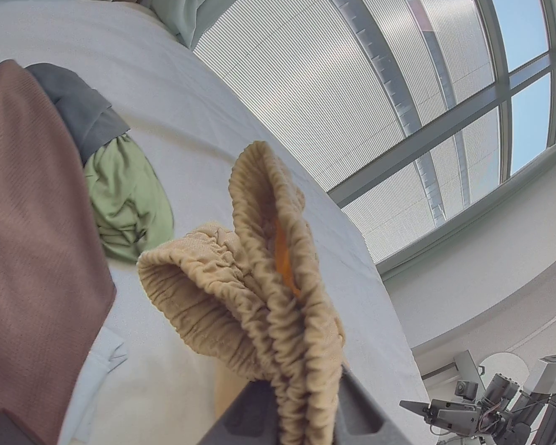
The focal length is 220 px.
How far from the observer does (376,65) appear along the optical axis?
0.983 m

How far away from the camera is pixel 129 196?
0.627 ft

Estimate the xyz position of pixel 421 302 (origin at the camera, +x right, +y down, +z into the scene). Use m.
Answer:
(1.329, 0.731, 1.675)

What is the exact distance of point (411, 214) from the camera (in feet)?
5.484

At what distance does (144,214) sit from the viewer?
20.0 centimetres

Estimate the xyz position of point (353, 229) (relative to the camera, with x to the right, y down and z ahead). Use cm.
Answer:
(53.4, 4.6, 147.2)

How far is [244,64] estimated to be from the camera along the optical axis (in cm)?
92.7

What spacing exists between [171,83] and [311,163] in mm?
1045

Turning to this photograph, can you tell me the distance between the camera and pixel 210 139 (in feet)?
1.512

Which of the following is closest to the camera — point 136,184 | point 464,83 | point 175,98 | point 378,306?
point 136,184

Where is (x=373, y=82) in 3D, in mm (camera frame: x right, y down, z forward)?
(522, -807, 1048)

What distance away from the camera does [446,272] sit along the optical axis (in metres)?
1.623

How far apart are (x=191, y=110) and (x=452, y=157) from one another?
177.5 centimetres

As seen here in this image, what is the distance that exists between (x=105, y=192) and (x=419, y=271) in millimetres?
2287

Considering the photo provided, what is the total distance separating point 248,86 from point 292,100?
0.792 ft

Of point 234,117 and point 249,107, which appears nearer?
point 234,117

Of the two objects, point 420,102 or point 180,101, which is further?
point 420,102

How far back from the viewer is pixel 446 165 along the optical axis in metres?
1.370

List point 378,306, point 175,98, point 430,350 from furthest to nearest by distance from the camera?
point 430,350
point 378,306
point 175,98

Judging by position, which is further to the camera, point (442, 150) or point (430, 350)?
point (430, 350)

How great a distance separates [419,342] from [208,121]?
2203mm

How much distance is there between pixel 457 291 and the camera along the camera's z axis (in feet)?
4.899

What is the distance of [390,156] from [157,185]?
59.63 inches
